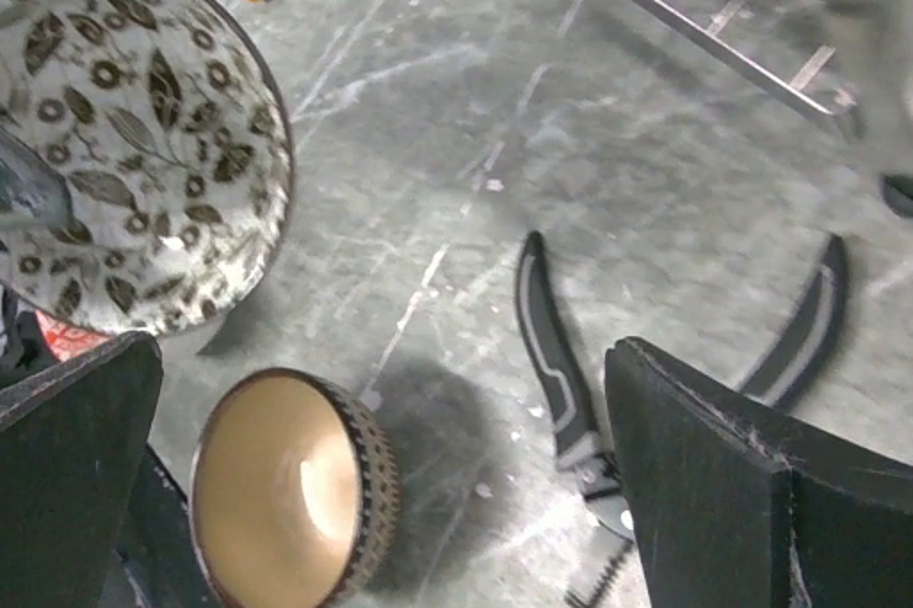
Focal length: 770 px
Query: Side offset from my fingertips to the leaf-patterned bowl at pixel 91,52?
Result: left 0.093 metres
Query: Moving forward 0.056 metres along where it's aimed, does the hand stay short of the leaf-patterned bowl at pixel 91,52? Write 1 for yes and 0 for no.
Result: 1
